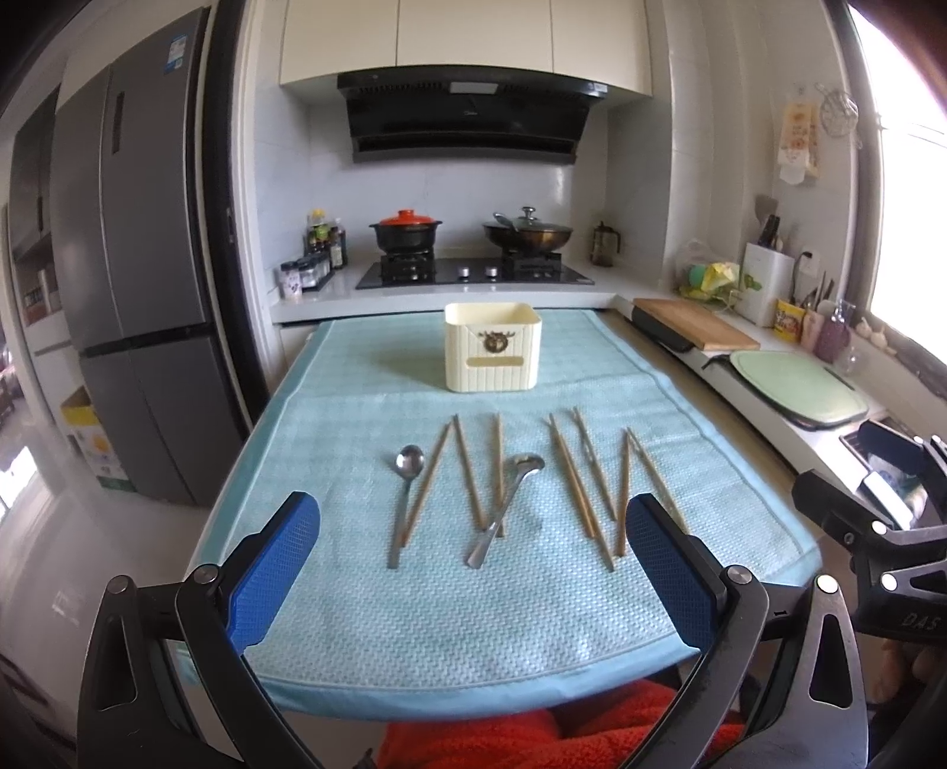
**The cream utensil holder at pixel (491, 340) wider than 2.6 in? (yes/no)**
Yes

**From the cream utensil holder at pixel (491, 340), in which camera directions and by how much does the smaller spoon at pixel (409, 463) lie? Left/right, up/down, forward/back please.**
Left: 4.5 in; down: 7.0 in; back: 5.1 in

